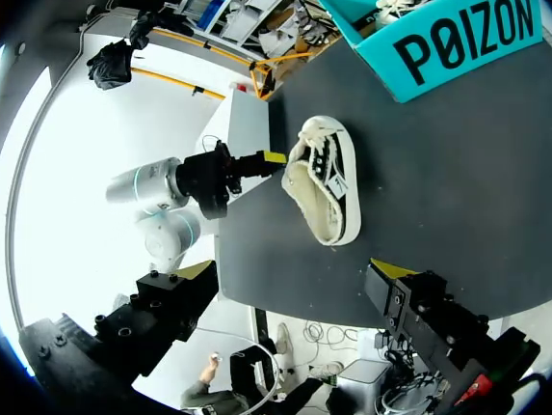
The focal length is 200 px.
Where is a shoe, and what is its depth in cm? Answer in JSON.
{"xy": [318, 179], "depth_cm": 31.2}
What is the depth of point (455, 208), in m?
0.22
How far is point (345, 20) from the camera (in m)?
0.34
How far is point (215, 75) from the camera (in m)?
1.93
